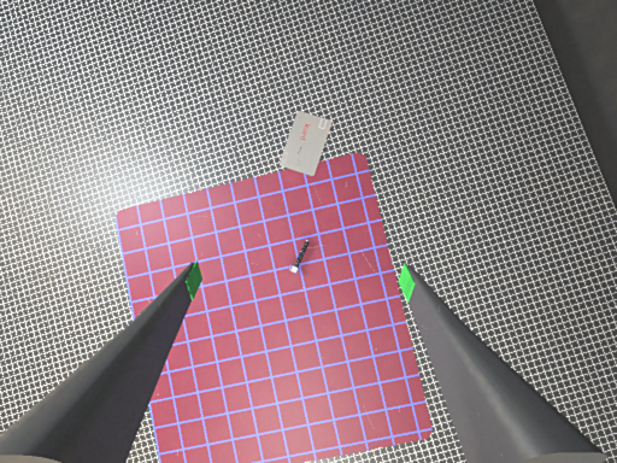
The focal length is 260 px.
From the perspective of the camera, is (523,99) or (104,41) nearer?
(523,99)

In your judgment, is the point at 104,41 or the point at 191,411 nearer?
the point at 191,411

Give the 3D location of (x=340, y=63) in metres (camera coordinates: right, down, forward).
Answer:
(0.047, -0.249, 0.382)

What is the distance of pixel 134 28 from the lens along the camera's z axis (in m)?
0.40

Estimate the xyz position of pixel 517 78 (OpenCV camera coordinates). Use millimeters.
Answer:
(298, -217, 367)

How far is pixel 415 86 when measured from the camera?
37.4 centimetres

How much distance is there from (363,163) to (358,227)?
0.304 ft

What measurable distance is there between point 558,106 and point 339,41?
325 mm

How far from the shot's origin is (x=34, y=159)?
15.79 inches

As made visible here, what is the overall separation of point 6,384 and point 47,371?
6.7 cm

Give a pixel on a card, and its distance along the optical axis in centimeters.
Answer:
[305,142], 37.7 centimeters

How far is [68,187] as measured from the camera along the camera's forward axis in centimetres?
39.6

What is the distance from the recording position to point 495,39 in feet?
1.22

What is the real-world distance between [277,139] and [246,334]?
0.29m

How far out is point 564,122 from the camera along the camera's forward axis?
14.19 inches

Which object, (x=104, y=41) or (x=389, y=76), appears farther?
(x=104, y=41)

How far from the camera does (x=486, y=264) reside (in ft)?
1.17

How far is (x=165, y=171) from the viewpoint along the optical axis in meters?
0.39

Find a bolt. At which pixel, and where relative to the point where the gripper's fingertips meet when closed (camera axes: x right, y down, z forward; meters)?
(299,259), offset (-0.009, 0.019, 0.227)
